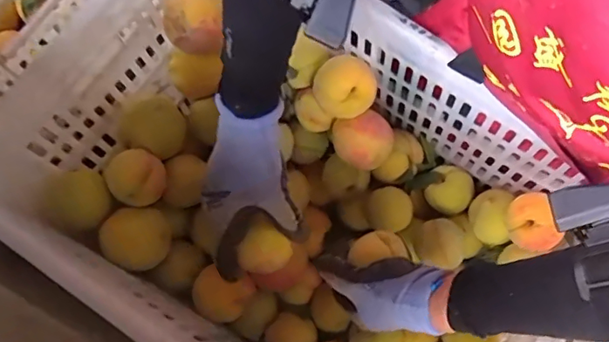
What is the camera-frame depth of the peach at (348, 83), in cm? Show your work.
Opposite edges: (311, 87), (377, 87)
Real size parallel to the image plane ≈ 6.8 cm
Apparent size = 377 - 311 = 66 px
Focal length ≈ 510 px
Distance = focal length * real size / apparent size = 510 * 6.8 / 66 = 52.5 cm
